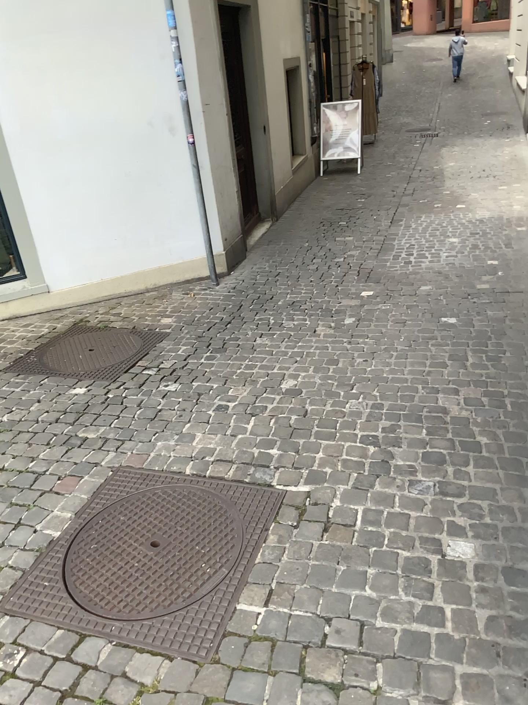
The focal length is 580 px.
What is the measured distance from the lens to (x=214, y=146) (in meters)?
4.97

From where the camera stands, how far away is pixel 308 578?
193 centimetres

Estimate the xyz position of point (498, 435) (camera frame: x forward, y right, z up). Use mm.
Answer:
(2594, 1043, -400)

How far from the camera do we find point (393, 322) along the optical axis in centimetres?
394

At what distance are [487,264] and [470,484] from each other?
3052 mm

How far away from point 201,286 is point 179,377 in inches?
66.6

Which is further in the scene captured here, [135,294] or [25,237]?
[135,294]

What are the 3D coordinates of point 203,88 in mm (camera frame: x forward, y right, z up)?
(4762, -483, 2089)

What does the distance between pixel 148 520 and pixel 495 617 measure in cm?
128

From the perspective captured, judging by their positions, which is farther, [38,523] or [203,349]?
[203,349]

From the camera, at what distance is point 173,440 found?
281cm

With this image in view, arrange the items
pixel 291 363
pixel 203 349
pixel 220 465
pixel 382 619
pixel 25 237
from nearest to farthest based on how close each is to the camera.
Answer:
pixel 382 619 < pixel 220 465 < pixel 291 363 < pixel 203 349 < pixel 25 237

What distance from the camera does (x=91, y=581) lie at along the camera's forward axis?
2.04m

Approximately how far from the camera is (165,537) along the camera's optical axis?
7.23 ft

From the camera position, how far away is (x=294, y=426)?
2.82 meters

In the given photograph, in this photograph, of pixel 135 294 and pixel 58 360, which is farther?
pixel 135 294

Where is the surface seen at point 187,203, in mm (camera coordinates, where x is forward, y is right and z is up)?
(4938, -640, 1190)

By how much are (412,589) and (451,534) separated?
303 mm

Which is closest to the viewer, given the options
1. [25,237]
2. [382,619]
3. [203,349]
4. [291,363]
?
[382,619]

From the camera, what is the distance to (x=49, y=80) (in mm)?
4168

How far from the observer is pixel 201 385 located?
3320 mm

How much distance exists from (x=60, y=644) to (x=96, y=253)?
348 cm

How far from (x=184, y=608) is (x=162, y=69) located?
397 cm
